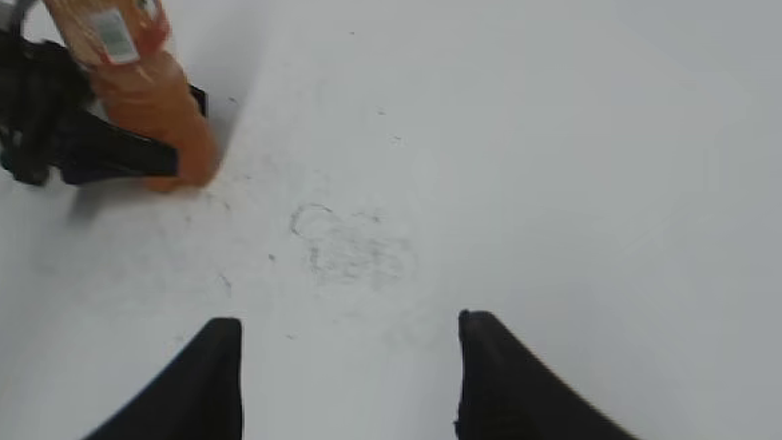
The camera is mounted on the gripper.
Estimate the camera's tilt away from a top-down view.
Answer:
about 35°
